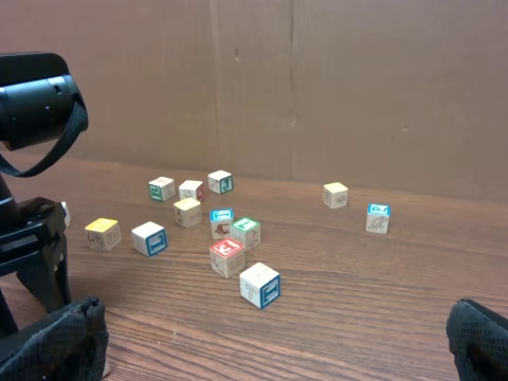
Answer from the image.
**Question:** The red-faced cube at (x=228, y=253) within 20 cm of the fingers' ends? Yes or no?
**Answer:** no

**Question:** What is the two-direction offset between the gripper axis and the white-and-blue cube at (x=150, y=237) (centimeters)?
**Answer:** left 17.1 cm; down 16.4 cm

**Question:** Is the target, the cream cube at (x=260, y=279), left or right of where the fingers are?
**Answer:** left

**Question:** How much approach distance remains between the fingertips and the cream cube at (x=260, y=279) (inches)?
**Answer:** 8.2 in

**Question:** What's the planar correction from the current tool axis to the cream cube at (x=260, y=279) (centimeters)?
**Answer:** left 2.6 cm; down 15.9 cm

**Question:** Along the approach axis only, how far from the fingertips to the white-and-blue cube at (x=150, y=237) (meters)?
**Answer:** 0.295 m

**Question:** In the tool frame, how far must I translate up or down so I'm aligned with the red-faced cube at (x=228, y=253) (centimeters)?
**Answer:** down 16.0 cm

